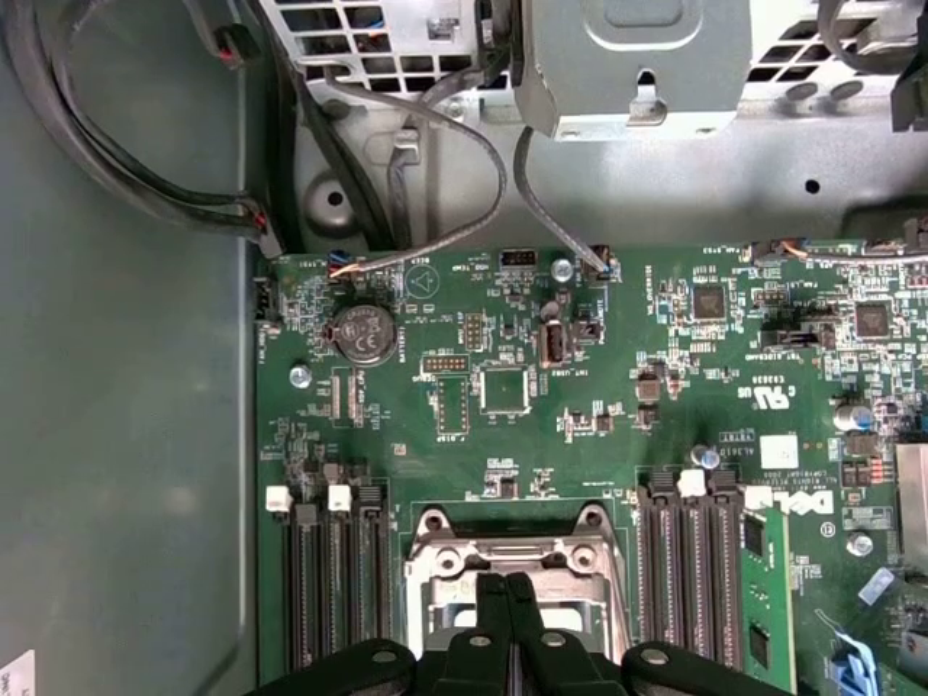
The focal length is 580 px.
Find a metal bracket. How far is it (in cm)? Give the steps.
Pixel: (631, 60)
Edge pixels: (524, 70), (750, 70)
Apparent size = 750 − 524 = 226 px
True size ≈ 5.0 cm
Distance from the camera = focal length × true size / apparent size = 580 × 5.0 / 226 = 12.8 cm
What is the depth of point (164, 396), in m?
0.150
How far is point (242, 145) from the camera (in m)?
0.203
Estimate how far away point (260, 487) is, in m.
0.204
